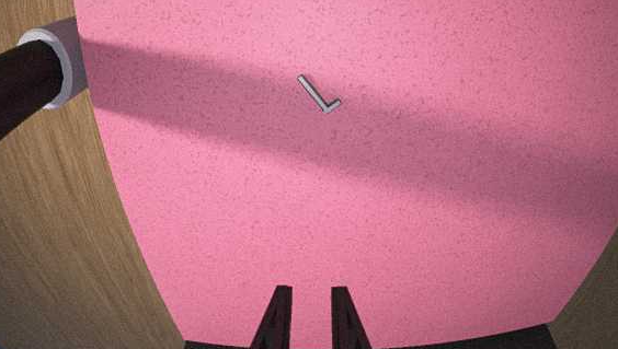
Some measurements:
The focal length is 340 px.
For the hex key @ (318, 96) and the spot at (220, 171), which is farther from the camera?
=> the spot at (220, 171)
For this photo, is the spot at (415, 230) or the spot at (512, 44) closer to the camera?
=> the spot at (512, 44)
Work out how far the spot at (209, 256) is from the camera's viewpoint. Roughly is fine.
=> 42 centimeters
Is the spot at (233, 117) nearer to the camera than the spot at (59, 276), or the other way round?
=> the spot at (233, 117)
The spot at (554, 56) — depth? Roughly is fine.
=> 27 centimeters
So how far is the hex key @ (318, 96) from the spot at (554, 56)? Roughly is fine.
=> 25 centimeters
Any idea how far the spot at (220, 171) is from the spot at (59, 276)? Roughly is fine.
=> 214 centimeters
